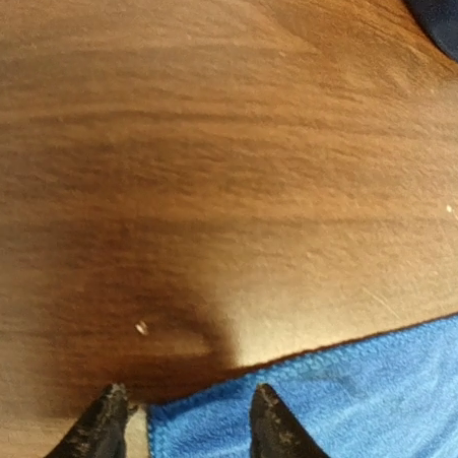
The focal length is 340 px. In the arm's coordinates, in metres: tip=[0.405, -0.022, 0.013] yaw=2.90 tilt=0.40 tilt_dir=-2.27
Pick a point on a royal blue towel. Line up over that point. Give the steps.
Royal blue towel: pixel (412, 392)
Where the gripper would land: (183, 392)
Error right in the image ≈ 0.108 m
Error up in the image ≈ -0.025 m
Image right, in the arm's axes = (cos(yaw), sin(yaw)) = (cos(2.90), sin(2.90)) = (-0.971, 0.239)
Image up, in the arm's axes = (-sin(yaw), cos(yaw)) = (-0.239, -0.971)
Move = error right · image right + error up · image up = 0.108 · (-0.971, 0.239) + (-0.025) · (-0.239, -0.971) = (-0.099, 0.050) m
Goal = tip + move = (0.405, -0.022) + (-0.099, 0.050) = (0.306, 0.028) m
Distance to move = √((-0.099)² + 0.050²) = 0.111 m
Lined up to begin with (within 0.02 m)? 0.111 ≥ 0.02, so no
